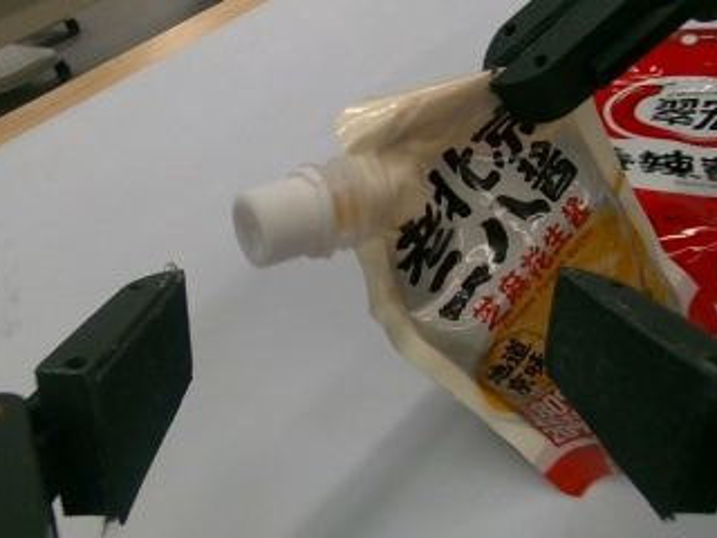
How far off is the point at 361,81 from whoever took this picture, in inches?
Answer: 13.9 in.
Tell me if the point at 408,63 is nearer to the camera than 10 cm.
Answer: Nope.
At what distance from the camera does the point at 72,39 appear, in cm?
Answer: 178.3 cm.
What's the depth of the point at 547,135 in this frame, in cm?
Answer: 13.5 cm.
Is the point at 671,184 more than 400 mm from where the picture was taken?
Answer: Nope.
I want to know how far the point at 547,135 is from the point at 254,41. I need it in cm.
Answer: 34.3 cm.
